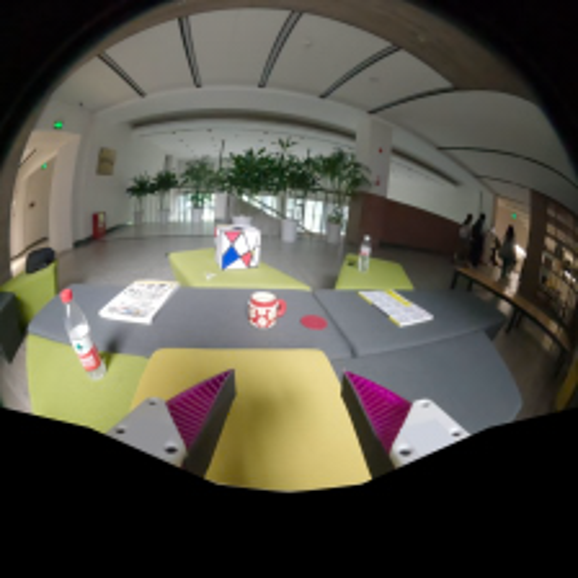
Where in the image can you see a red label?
[89,359]

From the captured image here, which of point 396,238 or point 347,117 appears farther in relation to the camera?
point 396,238

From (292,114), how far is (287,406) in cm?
589.9

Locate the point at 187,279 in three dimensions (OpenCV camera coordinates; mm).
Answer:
(-504, -41, 1034)

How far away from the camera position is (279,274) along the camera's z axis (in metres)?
1.167

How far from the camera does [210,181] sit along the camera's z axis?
527.0cm

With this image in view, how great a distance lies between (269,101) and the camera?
11.351 ft

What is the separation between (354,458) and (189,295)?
801 mm

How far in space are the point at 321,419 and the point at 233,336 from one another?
0.366 metres

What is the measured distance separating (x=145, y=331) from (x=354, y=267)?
4.292 feet

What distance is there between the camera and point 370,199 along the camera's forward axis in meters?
4.279

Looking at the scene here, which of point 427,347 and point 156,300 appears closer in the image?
point 427,347

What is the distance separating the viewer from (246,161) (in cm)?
329.6

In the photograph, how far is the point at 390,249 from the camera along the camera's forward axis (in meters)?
4.893

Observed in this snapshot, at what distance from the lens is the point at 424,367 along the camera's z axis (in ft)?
1.827

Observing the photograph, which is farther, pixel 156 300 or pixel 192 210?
pixel 192 210

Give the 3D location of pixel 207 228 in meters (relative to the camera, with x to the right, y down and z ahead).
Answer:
(-1.912, -1.400, 4.922)

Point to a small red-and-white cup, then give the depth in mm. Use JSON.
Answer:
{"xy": [264, 310], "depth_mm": 672}

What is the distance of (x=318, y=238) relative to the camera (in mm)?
4893
